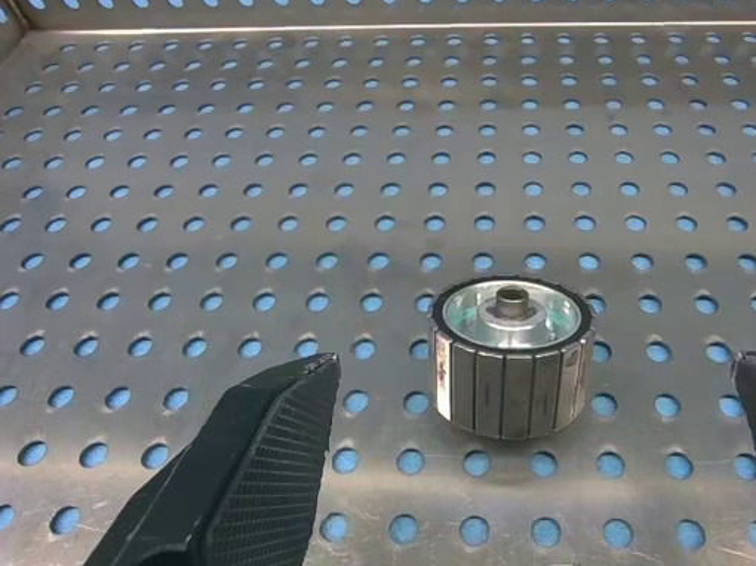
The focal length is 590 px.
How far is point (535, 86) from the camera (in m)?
0.25
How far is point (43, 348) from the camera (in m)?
0.18
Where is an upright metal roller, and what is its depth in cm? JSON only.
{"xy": [512, 357], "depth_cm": 12.8}
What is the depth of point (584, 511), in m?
0.14
